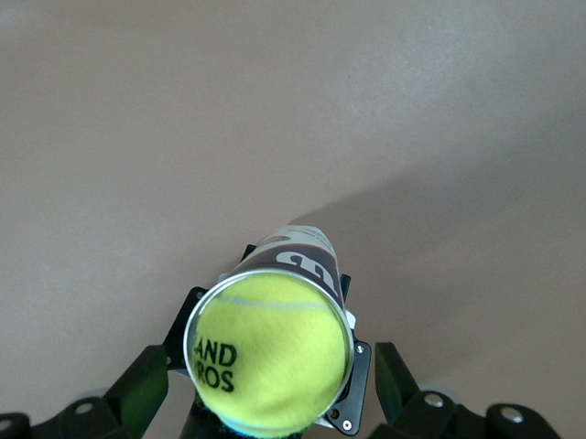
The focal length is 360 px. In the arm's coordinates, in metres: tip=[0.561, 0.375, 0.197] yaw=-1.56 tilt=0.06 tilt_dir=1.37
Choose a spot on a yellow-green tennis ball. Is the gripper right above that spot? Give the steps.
Yellow-green tennis ball: pixel (267, 365)
Where the gripper would land: (271, 349)
Offset right in the image ~ 0.001 m
Offset up in the image ~ 0.006 m (measured in the arm's xy plane; from this camera angle, the point appears below the landing spot)
Image right, in the arm's axes = (cos(yaw), sin(yaw)) = (cos(-1.56), sin(-1.56)) = (0.011, -1.000)
Image up, in the arm's axes = (-sin(yaw), cos(yaw)) = (1.000, 0.011)
Move = offset right * image right + offset up * image up = 0.001 * (0.011, -1.000) + 0.006 * (1.000, 0.011) = (0.006, -0.001) m
New position = tip + move = (0.561, 0.375) + (0.006, -0.001) = (0.567, 0.374) m
Length of the move = sqrt(0.006**2 + (-0.001)**2) = 0.006 m
Lined up (within 0.02 m)? 0.006 < 0.02, so yes
